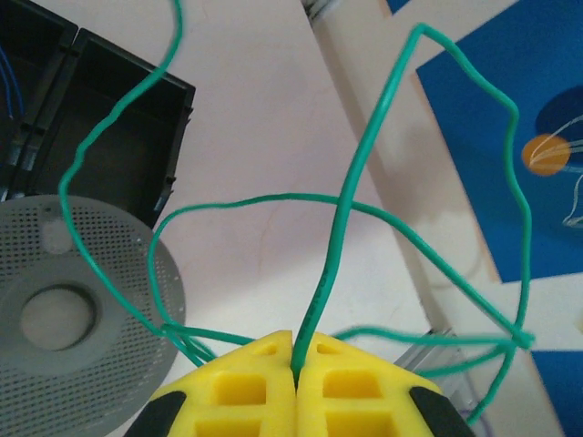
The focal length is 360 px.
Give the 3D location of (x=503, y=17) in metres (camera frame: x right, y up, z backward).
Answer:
(0.323, 0.306, -0.541)

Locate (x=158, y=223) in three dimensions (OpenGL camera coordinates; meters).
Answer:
(-0.155, -0.006, -0.414)

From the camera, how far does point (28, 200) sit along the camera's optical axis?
28.6 centimetres

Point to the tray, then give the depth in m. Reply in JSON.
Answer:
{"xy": [108, 137], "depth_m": 0.404}

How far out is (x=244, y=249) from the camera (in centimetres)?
47.6

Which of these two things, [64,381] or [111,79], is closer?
[64,381]

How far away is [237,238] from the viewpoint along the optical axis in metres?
0.47

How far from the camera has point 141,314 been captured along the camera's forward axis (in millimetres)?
311

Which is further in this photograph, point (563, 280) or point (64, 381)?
point (563, 280)

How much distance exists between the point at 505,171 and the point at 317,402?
2.101 ft

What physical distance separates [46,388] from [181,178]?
259 mm

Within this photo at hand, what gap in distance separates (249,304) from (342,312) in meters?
0.17

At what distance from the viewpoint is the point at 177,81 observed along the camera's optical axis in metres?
0.39

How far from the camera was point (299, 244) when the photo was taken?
53.5cm

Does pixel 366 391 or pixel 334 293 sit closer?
pixel 366 391

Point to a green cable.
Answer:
[350,173]

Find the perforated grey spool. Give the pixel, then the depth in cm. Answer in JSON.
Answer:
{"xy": [82, 310], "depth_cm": 32.0}

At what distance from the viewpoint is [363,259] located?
61.3 centimetres

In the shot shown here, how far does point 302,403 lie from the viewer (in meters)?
0.06

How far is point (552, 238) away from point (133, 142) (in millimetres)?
628
